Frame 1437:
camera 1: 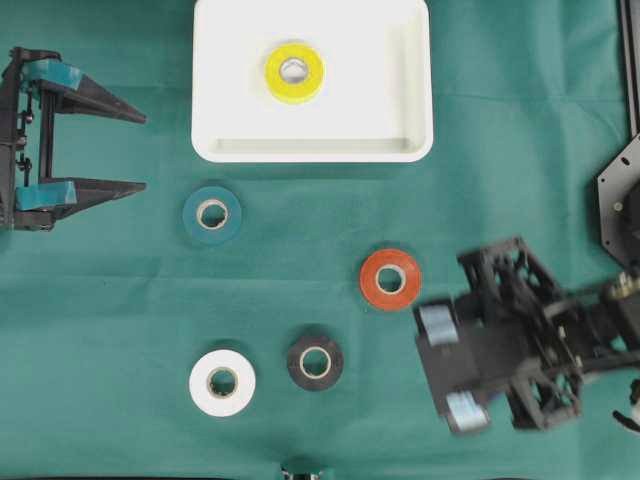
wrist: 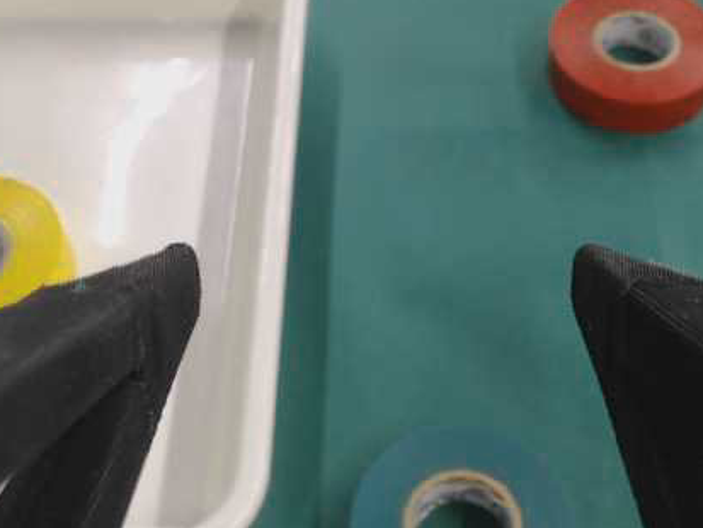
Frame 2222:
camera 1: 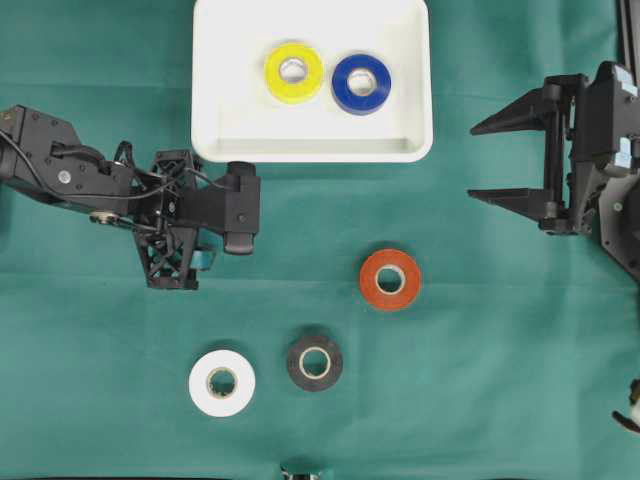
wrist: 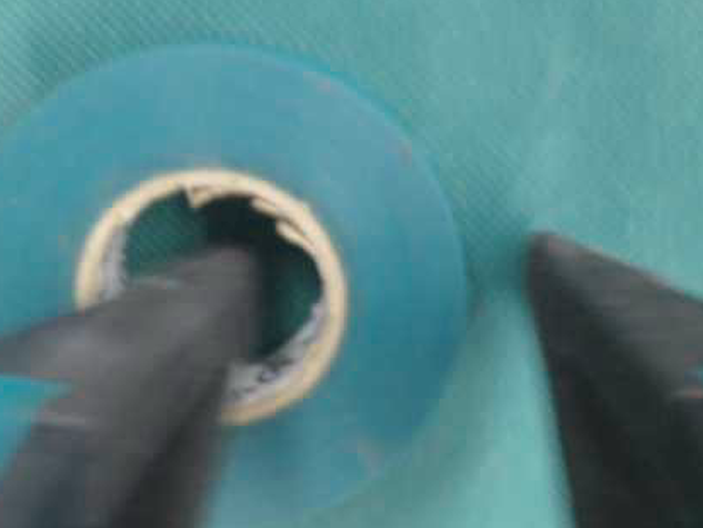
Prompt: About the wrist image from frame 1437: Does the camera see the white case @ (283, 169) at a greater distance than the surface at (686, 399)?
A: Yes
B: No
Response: A: Yes

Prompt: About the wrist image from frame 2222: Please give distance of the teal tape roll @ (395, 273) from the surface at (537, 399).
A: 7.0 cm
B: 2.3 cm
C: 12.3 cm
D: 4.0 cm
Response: D: 4.0 cm

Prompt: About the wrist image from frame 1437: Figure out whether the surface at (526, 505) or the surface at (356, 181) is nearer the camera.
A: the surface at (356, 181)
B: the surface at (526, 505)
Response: B: the surface at (526, 505)

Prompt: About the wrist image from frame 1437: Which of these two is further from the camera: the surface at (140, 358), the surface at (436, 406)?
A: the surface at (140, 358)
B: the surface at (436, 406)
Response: B: the surface at (436, 406)

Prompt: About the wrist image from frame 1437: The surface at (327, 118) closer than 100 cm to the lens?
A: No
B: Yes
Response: B: Yes

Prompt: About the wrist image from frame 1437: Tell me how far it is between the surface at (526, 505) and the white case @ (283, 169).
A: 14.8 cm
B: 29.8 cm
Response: A: 14.8 cm

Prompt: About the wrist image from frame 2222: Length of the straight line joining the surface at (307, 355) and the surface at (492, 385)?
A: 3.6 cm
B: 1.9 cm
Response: A: 3.6 cm

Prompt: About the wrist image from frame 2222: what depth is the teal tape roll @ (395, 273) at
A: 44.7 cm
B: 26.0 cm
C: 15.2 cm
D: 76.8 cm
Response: C: 15.2 cm

